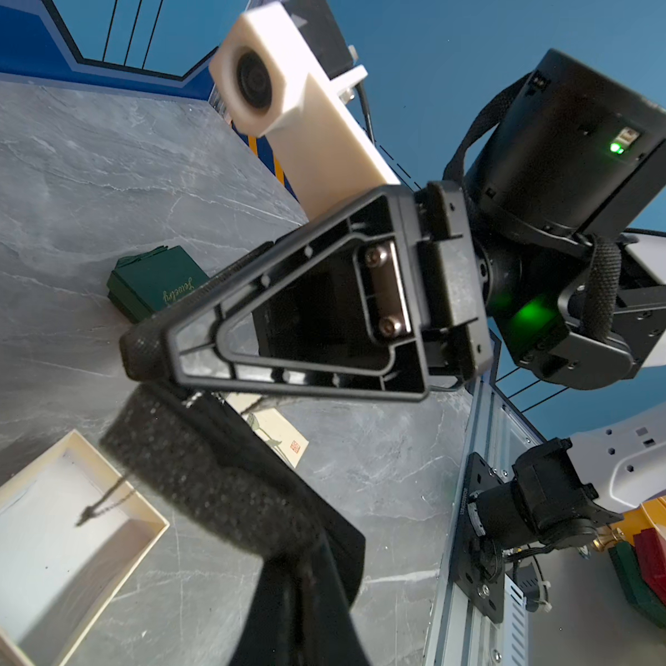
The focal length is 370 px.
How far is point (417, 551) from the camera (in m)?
0.393
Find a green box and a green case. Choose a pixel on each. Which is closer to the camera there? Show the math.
Green box: at (150, 278), depth ~ 34.0 cm
Green case: at (639, 593), depth ~ 56.3 cm
Comparison: 34.0 < 56.3
Answer: green box
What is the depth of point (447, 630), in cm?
36.1
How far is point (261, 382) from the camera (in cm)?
10.3
